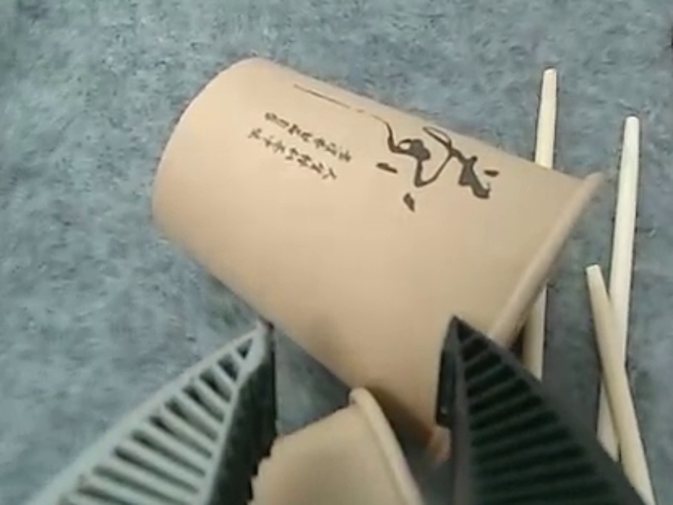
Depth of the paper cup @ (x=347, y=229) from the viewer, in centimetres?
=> Roughly 14.8 centimetres from the viewpoint.
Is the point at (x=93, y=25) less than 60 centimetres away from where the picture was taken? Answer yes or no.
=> yes
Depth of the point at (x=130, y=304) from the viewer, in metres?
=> The camera is 0.205 metres from the point at (x=130, y=304).
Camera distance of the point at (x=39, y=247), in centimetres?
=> The point at (x=39, y=247) sits about 21.1 centimetres away.
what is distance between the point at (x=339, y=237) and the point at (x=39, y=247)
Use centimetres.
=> Roughly 10.5 centimetres.
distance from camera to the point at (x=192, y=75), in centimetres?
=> Approximately 23.7 centimetres.
